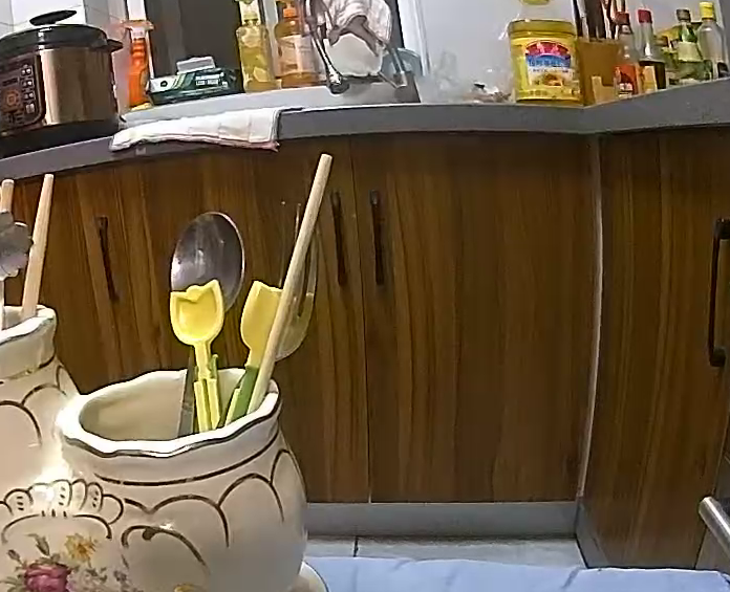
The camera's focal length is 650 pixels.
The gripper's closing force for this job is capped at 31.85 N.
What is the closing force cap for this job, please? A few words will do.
31.85 N
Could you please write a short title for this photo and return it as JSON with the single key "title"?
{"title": "Ceramic Utensil Pot in a Kitchen"}
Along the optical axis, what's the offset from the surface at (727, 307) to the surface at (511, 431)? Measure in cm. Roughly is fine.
approximately 52 cm
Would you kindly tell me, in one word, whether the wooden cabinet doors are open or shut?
Shut
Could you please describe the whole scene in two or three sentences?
A cream ceramic pot with dark line decoration and painted flowers stands in the foreground, holding a metal spoon, yellow tulip-shaped utensils and a wooden stick. Behind it are wood-grain kitchen cabinets under a grey countertop. On the counter are a multi-button cooker, a white cloth and various bottles and containers.
